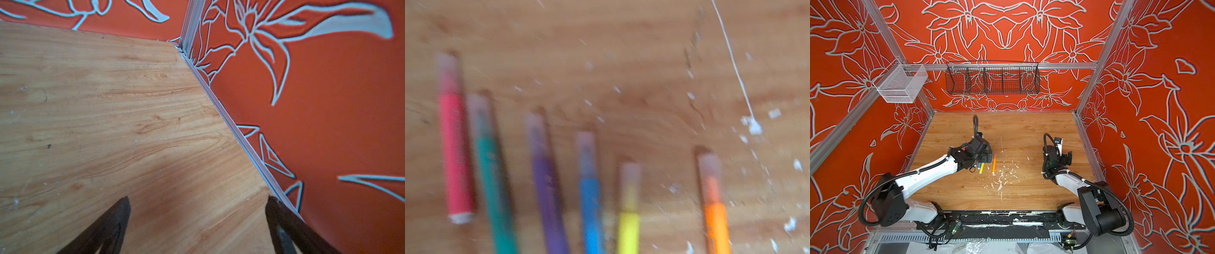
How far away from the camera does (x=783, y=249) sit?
202 mm

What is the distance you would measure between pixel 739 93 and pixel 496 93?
8.34 inches

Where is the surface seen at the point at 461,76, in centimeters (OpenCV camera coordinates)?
(-12.9, -4.1, 27.1)

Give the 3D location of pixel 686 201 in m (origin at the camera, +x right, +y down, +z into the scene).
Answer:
(0.064, 0.056, 0.220)

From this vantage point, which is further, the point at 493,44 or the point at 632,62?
the point at 493,44

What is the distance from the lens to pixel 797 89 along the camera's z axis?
23.2 cm

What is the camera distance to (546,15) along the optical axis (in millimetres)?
279

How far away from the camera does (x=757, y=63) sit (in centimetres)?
24.2

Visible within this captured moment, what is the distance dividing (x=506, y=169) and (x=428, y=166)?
66mm

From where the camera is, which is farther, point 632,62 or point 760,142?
point 632,62

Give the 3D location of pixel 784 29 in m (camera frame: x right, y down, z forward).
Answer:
(0.162, -0.083, 0.248)

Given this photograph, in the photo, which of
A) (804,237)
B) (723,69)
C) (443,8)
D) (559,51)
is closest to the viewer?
(804,237)

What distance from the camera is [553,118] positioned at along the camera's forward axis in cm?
25.1

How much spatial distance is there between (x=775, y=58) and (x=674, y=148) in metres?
0.12

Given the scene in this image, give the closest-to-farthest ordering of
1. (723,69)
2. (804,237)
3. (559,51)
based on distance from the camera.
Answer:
(804,237)
(723,69)
(559,51)

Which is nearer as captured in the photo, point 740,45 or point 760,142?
point 760,142

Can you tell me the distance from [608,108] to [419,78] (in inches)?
6.79

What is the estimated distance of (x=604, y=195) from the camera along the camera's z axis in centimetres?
22.9

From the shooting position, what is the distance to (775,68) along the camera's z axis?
239mm

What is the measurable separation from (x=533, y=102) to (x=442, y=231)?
11.9cm

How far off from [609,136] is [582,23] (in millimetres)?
104

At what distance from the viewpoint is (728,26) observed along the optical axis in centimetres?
25.5

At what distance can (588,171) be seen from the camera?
229mm
